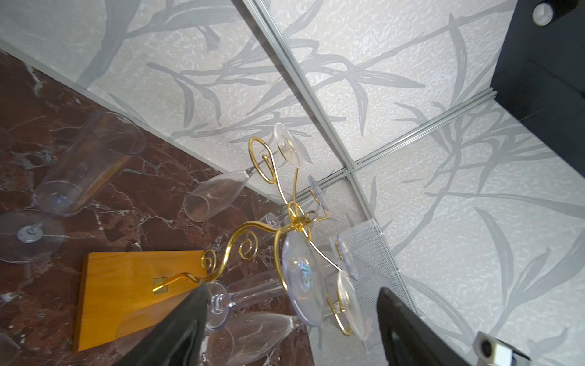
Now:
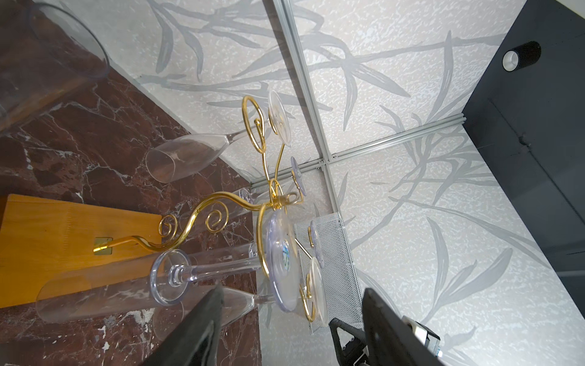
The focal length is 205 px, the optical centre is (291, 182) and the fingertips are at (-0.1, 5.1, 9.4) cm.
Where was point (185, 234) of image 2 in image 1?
[223, 265]
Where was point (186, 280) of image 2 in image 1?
[226, 306]
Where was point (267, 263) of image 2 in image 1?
[286, 283]
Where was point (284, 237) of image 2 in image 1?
[302, 256]
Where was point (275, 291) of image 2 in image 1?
[297, 309]
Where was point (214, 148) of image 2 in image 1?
[239, 181]
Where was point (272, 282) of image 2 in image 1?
[293, 300]
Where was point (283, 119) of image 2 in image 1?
[293, 144]
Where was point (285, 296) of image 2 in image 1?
[309, 313]
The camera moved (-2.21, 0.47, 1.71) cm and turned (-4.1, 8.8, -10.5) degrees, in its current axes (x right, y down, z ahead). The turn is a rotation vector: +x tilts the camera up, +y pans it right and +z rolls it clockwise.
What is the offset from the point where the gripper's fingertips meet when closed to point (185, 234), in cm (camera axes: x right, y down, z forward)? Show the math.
In image 1: (223, 265)
Lens distortion: small, but non-square pixels can throw off triangulation
Depth ≈ 28.9 cm
Right of the camera ≈ -15.0 cm
Down from the camera ≈ 6.8 cm
From the fingertips = (right, down, depth) − fingertips = (-15.0, 6.8, 28.9) − (-0.1, 5.1, 9.4) = (-14.9, 1.7, 19.5) cm
Between the fingers? no
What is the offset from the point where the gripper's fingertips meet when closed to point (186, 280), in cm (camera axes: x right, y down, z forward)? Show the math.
In image 1: (226, 306)
Lens distortion: small, but non-square pixels can throw off triangulation
Depth ≈ 19.1 cm
Right of the camera ≈ -9.8 cm
Down from the camera ≈ 8.5 cm
From the fingertips = (right, down, depth) − fingertips = (-9.8, 8.5, 19.1) − (-0.1, 5.1, 9.4) = (-9.7, 3.4, 9.7) cm
Between the fingers? no
